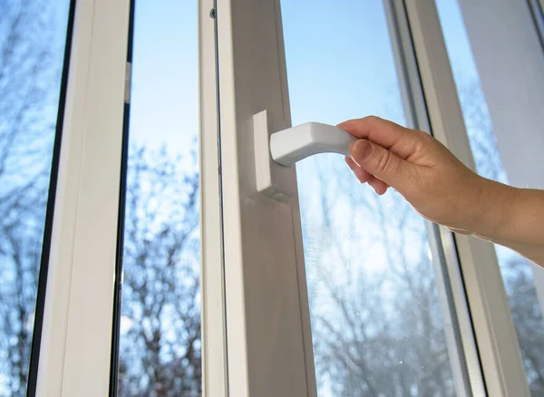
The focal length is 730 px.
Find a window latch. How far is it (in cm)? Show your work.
Position in the image: (290, 150)
Edges: (255, 167), (338, 128)
Size in pixels = sqrt((338 - 255)^2 + (167 - 128)^2) = 92 px
Actual size: about 9.0 cm
Depth = focal length * actual size / size in pixels = 730 * 9.0 / 92 = 71.4 cm
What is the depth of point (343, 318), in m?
0.85
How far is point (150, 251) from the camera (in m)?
0.75
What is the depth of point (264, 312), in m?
0.68
